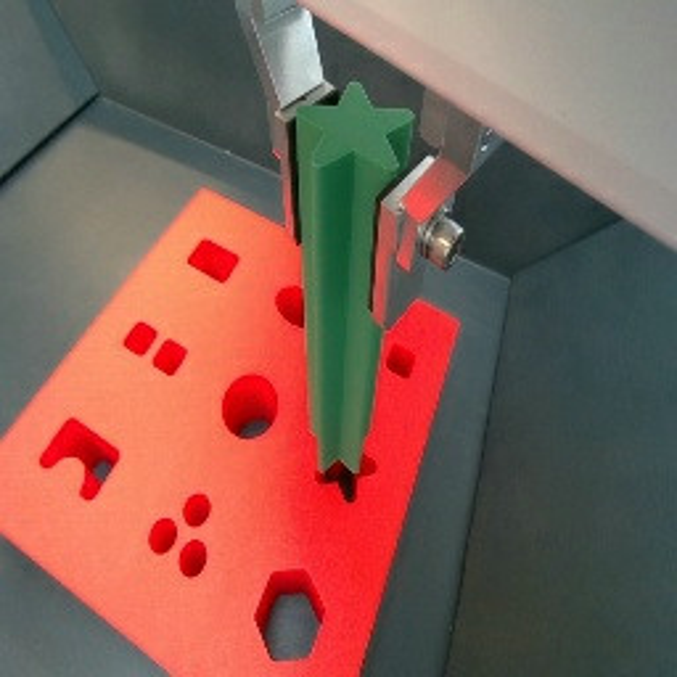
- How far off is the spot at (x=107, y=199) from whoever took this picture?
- about 41 centimeters
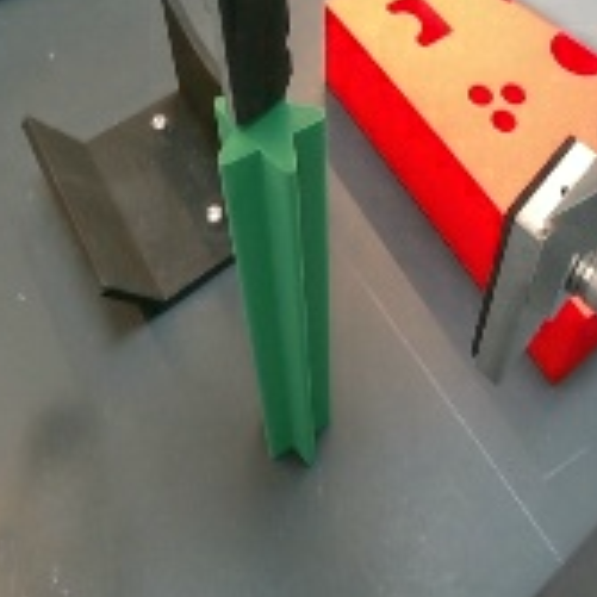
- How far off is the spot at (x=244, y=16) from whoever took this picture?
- about 16 centimeters
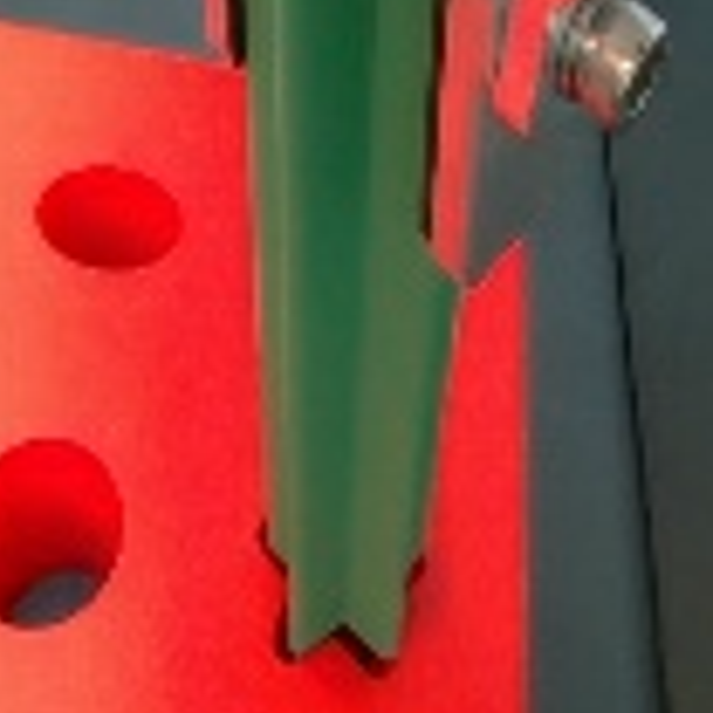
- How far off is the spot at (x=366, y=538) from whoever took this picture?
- about 20 centimeters
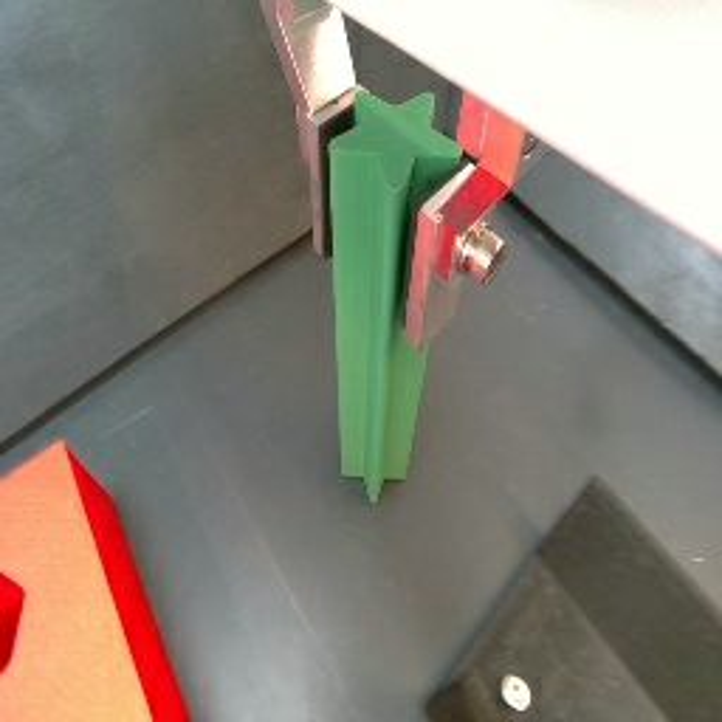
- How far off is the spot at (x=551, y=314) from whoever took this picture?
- about 29 centimeters
